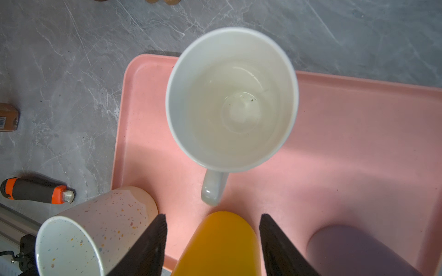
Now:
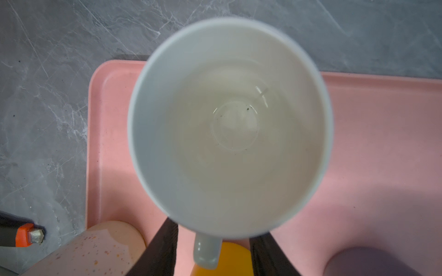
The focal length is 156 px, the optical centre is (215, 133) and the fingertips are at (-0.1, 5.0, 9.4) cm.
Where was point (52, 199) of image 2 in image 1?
[84, 166]
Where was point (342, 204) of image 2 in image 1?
[326, 186]
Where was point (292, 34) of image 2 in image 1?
[293, 40]
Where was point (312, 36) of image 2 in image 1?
[311, 43]
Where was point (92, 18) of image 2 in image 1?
[130, 19]
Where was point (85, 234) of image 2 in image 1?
[111, 192]
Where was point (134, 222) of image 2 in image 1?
[150, 190]
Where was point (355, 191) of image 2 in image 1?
[338, 176]
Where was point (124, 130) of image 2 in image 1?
[149, 111]
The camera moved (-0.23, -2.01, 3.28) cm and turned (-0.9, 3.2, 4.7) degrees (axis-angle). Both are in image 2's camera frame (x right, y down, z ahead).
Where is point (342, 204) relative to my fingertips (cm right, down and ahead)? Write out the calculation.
In image 1: (326, 186)
Lens distortion: small
With the camera's turn undone = (326, 186) rotated by (0.9, -3.2, -4.7) degrees = (317, 173)
Parallax in y = 173 - 204 = -31 px
Pixels from centre = 173 - 133 = 40 px
Depth = (focal length × move down - pixels from centre × move ahead) / parallax = (156 × (-2.01) - 40 × 3.28) / (-31) = (-313.56 - 131.2) / (-31) = -444.76 / (-31) = 14.3 cm
Right of the camera ≈ 11.7 cm
Down from the camera ≈ 6.2 cm
Offset = (right, down, depth) - fingertips = (11.7, 6.2, 14.3) - (-0.1, 5.0, 9.4) = (11.8, 1.2, 4.9) cm
Between the fingers? no
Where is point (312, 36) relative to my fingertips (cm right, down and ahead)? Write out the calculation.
In image 1: (311, 43)
Lens distortion: small
With the camera's turn undone = (311, 43) rotated by (0.9, -3.2, -4.7) degrees = (293, 35)
Parallax in x = 293 - 312 = -19 px
Pixels from centre = 293 - 215 = 78 px
Depth = (focal length × move right - pixels from centre × move ahead) / parallax = (156 × (-0.23) - 78 × 3.28) / (-19) = (-35.88 - 255.84) / (-19) = -291.72 / (-19) = 15.4 cm
Right of the camera ≈ 9.7 cm
Down from the camera ≈ -9.0 cm
Offset = (right, down, depth) - fingertips = (9.7, -9.0, 15.4) - (-0.1, 5.0, 9.4) = (9.8, -14.0, 6.0) cm
Between the fingers? no
